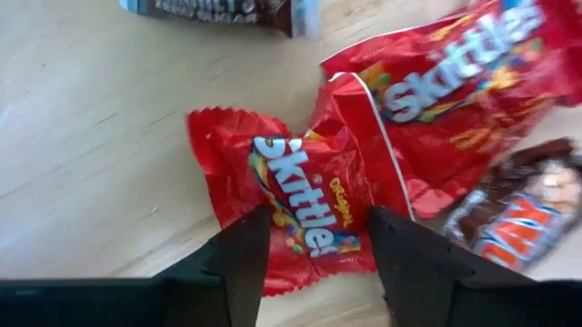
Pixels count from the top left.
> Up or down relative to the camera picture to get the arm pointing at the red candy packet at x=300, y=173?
up
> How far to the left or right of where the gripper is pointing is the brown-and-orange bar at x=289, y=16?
left by 1.2 centimetres
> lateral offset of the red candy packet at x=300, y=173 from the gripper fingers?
left by 0.8 centimetres
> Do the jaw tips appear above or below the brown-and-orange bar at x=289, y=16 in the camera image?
below
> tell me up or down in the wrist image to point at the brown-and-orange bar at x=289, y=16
up
